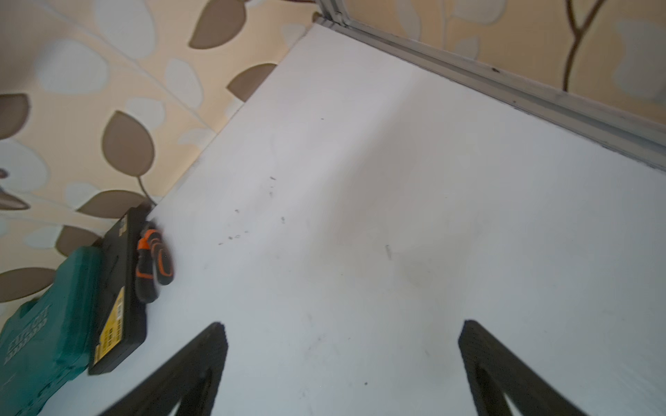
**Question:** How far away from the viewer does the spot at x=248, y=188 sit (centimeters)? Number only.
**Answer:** 36.4

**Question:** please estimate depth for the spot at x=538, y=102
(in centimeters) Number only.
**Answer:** 22.8

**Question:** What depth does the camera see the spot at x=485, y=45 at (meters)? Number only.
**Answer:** 0.238

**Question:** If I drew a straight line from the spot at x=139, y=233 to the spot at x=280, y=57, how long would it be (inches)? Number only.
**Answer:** 16.4

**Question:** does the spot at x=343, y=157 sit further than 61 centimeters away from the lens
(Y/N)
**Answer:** N

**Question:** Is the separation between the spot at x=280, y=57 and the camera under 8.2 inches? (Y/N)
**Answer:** N

